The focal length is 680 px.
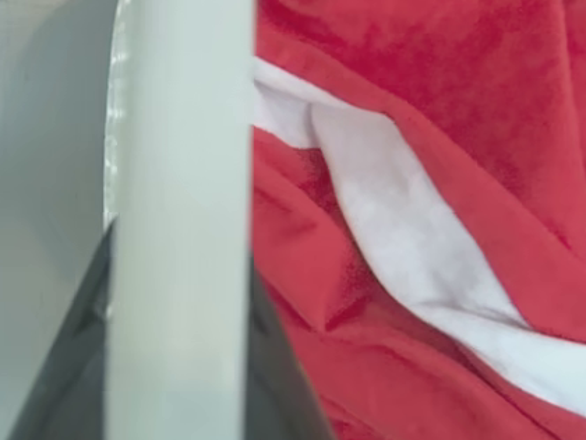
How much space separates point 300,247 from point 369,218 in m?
0.018

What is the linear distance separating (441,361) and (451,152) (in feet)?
0.156

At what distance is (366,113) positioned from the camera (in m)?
0.165

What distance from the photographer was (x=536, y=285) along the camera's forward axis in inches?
6.30

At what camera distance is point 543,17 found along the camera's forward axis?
161mm

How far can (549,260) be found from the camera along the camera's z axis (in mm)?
158

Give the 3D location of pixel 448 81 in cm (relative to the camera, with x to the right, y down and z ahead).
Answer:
(3.6, -3.2, 16.8)

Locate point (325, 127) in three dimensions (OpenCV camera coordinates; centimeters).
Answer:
(0.7, -2.2, 16.7)

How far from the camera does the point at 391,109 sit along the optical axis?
0.165 meters

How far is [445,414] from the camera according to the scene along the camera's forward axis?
16.9 centimetres

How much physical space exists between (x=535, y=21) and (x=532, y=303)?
0.205 ft

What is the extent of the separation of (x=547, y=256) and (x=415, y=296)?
0.095 ft

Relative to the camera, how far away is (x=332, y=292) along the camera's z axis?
6.57 inches

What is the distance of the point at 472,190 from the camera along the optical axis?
160 millimetres

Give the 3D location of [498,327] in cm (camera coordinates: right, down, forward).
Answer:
(4.5, 2.4, 16.2)

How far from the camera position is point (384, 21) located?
0.169 metres

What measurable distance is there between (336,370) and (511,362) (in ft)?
0.127
